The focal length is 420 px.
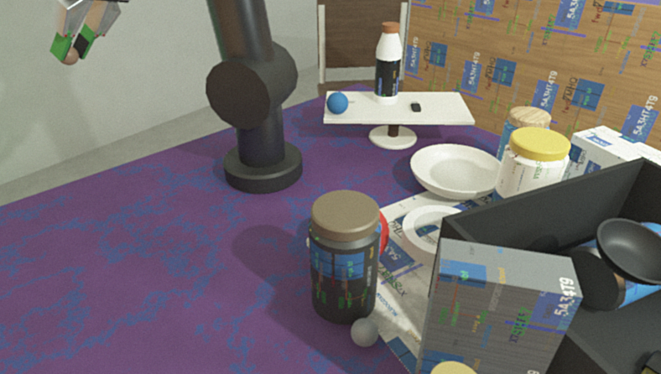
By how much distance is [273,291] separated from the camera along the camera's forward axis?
505 mm

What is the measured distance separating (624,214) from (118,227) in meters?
0.697

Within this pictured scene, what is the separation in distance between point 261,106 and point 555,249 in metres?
0.437

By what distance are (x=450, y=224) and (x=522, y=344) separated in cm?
14.6

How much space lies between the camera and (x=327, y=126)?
876 mm

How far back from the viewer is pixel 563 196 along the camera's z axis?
48.5cm

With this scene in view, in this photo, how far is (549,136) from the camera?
0.542 meters

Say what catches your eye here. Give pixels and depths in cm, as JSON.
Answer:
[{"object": "ball", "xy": [337, 103], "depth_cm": 72.7}, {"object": "bowl", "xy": [455, 171], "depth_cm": 71.6}]

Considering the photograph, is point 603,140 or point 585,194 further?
point 603,140

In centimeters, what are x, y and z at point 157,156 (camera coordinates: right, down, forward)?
(-32.0, -5.7, 77.7)

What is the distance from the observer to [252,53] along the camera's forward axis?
1.890 ft

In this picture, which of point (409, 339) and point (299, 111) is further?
point (299, 111)

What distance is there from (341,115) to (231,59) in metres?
0.241

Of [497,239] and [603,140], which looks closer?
[497,239]

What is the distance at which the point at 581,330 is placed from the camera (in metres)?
0.451

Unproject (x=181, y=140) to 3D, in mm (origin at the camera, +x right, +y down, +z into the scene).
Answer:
(-916, -286, 2585)

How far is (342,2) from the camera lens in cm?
190.0

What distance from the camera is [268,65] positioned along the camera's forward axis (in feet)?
1.945
